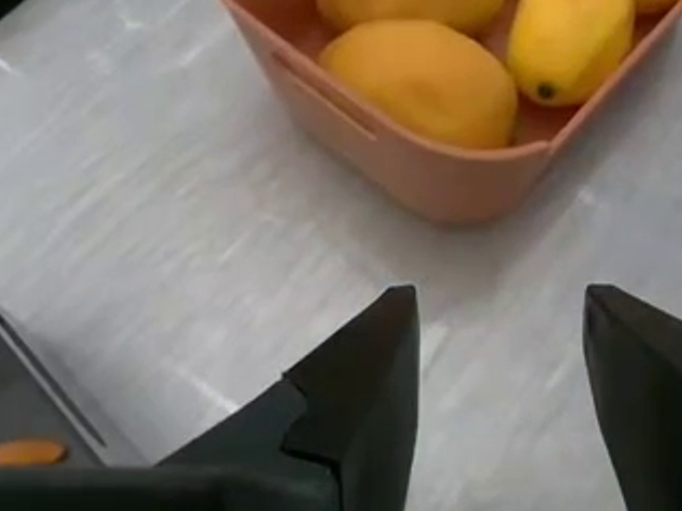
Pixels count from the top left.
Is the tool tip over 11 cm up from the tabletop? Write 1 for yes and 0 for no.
1
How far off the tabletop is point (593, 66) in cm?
4.2 cm
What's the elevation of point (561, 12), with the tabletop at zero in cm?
5.0 cm
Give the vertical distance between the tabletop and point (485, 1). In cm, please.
4.2 cm
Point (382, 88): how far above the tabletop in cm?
5.5 cm
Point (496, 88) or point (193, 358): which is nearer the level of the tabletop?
point (193, 358)
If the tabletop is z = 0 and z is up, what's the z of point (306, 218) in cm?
0.0 cm
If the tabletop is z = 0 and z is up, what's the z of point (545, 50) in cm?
4.5 cm
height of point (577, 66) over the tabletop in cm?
4.4 cm
